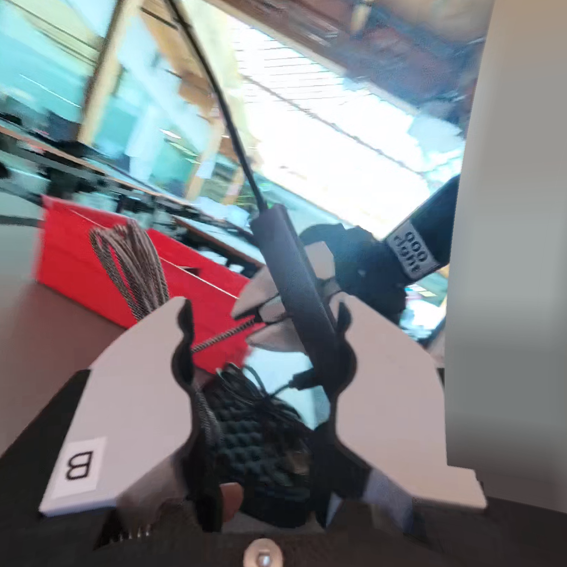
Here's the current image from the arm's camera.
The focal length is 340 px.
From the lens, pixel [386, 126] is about 5292 mm away.
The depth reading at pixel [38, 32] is 4774 mm.
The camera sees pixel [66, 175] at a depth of 3092 mm.
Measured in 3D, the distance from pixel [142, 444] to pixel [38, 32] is 6541 mm.
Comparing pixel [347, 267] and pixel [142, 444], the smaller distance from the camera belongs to pixel [142, 444].
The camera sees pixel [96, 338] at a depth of 357 mm.
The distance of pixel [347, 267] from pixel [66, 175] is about 3574 mm.
